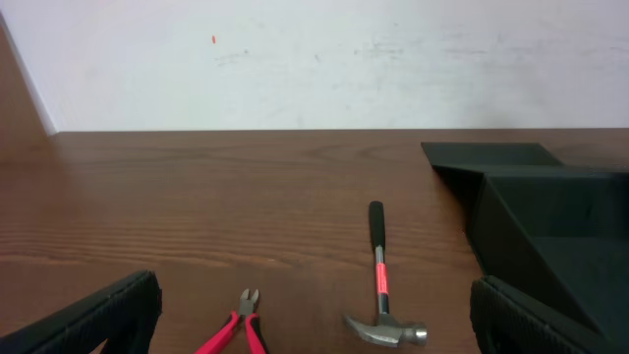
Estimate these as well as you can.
How far apart sideways are the gripper tips and the pliers, and in what direction (cm)? A rough figure will do. Just the number. Use signs: + is right.
=> -6
How far is the pliers from where the picture was taken (cm)? A rough figure will do. Just the number.
=> 27
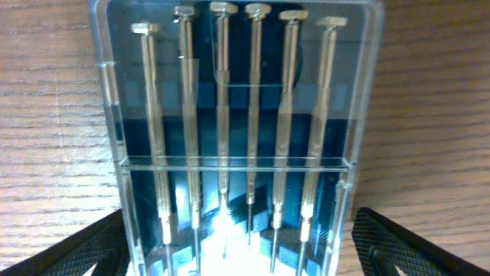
How far apart sideways are the gripper tips and the blue drill-bit case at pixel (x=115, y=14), and in what direction (cm)? A rough figure will do. Just the number. Count right as positive.
=> -3
How far is the blue drill-bit case from where the picture was taken (cm)? A rough figure will do. Just the number.
=> 7
